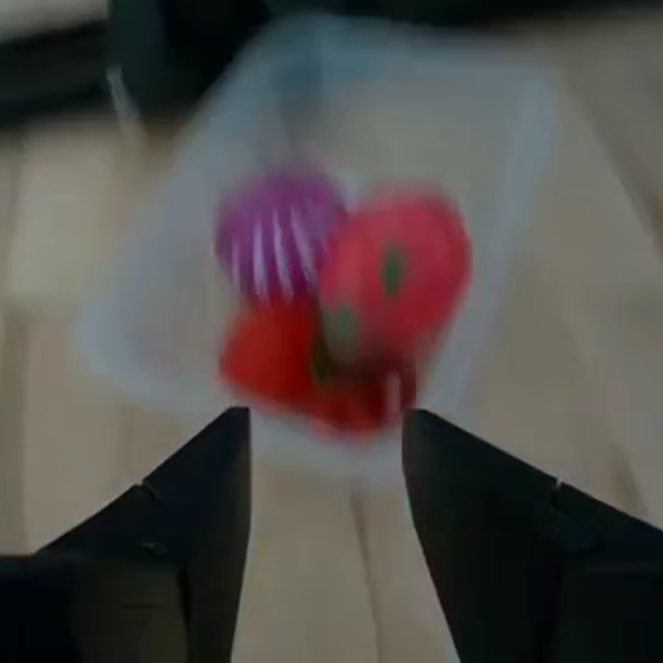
Given the gripper's current pointing direction, how far ahead of the fingertips is the striped ball in cm?
12.2 cm
Is it an upward or downward move in the gripper's image to point at the striped ball?
up
